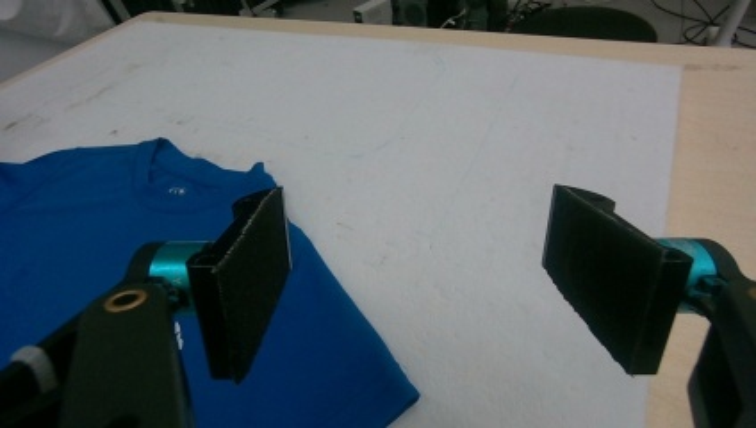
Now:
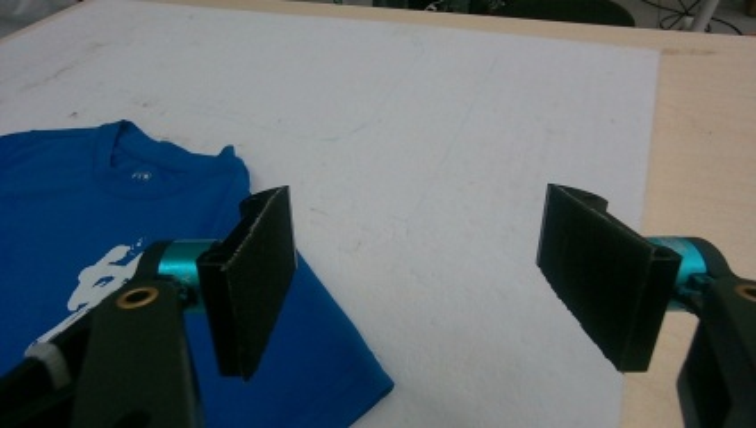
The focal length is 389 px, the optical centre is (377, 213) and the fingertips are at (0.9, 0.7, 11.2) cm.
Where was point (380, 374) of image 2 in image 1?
[406, 385]
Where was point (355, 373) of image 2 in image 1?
[380, 384]
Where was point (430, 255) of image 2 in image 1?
[453, 270]
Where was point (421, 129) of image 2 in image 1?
[443, 146]
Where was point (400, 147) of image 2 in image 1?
[423, 163]
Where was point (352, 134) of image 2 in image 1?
[376, 151]
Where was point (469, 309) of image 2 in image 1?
[492, 323]
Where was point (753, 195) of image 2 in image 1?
out of view
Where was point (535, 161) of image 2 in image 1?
[556, 178]
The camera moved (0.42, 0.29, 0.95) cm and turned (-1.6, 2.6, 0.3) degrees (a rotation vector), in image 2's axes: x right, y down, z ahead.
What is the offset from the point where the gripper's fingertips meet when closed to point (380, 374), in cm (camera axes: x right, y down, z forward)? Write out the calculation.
Match in image 1: (406, 385)
Lens distortion: small
Corrected for the turn = (406, 385) rotated by (1.6, -2.6, -0.3) degrees = (389, 372)
Disparity in x = 389 - 380 = 9 px, too small to triangulate
Estimated depth ~ 17.4 cm
Right of the camera = (x - centre x) * depth / focal length = (380 - 377) * 17.4 / 389 = 0.1 cm
Down from the camera = (y - centre y) * depth / focal length = (374 - 213) * 17.4 / 389 = 7.2 cm
Offset = (right, down, depth) - fingertips = (0.1, 7.2, 17.4) - (0.9, 0.7, 11.2) = (-0.8, 6.5, 6.2) cm
Is that point where the fingertips would close? no
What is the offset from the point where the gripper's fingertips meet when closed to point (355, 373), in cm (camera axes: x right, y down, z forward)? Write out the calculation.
Match in image 1: (380, 384)
Lens distortion: small
Corrected for the turn = (380, 384) rotated by (1.6, -2.6, -0.3) degrees = (363, 371)
Disparity in x = 363 - 355 = 8 px, too small to triangulate
Estimated depth ~ 17.6 cm
Right of the camera = (x - centre x) * depth / focal length = (355 - 377) * 17.6 / 389 = -1.0 cm
Down from the camera = (y - centre y) * depth / focal length = (373 - 213) * 17.6 / 389 = 7.2 cm
Offset = (right, down, depth) - fingertips = (-1.0, 7.2, 17.6) - (0.9, 0.7, 11.2) = (-1.9, 6.5, 6.4) cm
Is that point where the fingertips would close? no
